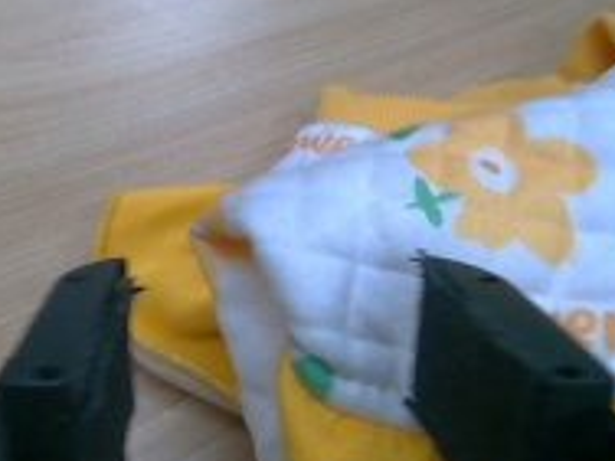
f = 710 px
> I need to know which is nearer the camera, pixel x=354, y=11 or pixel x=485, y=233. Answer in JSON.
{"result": "pixel x=485, y=233"}
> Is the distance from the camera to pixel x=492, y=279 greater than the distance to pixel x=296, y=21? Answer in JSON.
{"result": false}
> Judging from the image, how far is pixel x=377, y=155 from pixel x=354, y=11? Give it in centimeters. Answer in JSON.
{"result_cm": 15.3}
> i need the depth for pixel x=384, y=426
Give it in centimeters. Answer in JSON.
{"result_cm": 9.7}
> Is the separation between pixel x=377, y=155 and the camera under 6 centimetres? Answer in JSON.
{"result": false}
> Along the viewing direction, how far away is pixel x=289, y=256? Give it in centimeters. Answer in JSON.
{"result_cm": 9.7}
